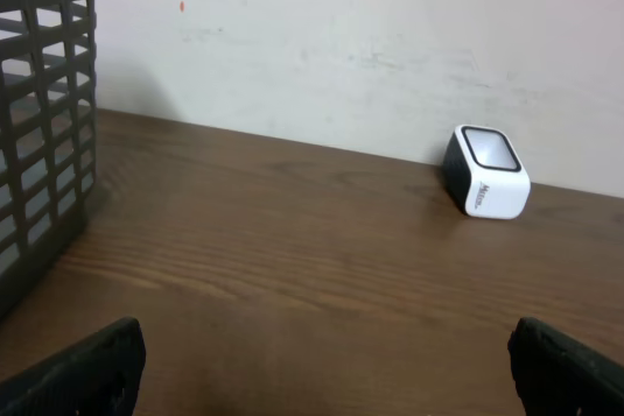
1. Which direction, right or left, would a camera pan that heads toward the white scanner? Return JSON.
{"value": "right"}
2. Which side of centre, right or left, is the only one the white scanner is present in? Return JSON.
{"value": "right"}
